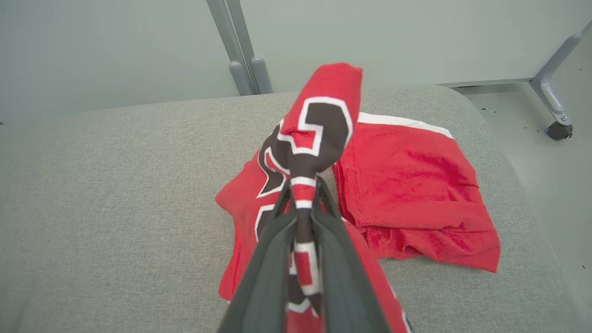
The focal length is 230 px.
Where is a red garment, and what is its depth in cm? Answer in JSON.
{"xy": [412, 205], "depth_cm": 22.2}
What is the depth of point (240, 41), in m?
0.57
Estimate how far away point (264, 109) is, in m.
0.37
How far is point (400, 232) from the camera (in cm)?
21.3
